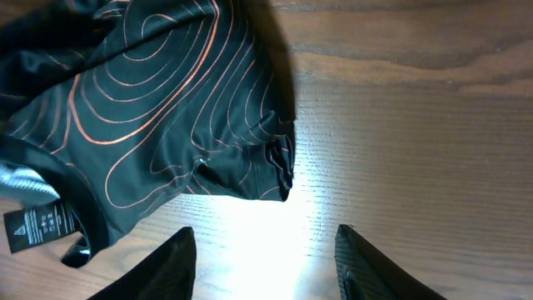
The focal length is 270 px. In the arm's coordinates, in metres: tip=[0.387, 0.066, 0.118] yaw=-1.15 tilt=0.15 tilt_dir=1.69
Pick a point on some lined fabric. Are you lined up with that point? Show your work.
Lined fabric: at (141, 98)
Where the gripper would land: (287, 134)
Offset right in the image: about -0.093 m
Offset up in the image: about 0.032 m
Image right, in the arm's axes = (cos(yaw), sin(yaw)) = (cos(-1.15), sin(-1.15)) = (0.408, -0.913)
Image up, in the arm's axes = (-sin(yaw), cos(yaw)) = (0.913, 0.408)
Move = offset right * image right + offset up * image up = -0.093 * (0.408, -0.913) + 0.032 * (0.913, 0.408) = (-0.009, 0.098) m
Goal = tip + move = (0.387, 0.066) + (-0.009, 0.098) = (0.378, 0.164) m
Length of the move = sqrt((-0.009)^2 + 0.098^2) = 0.098 m
Lined up (within 0.02 m)? 0.098 >= 0.02, so no
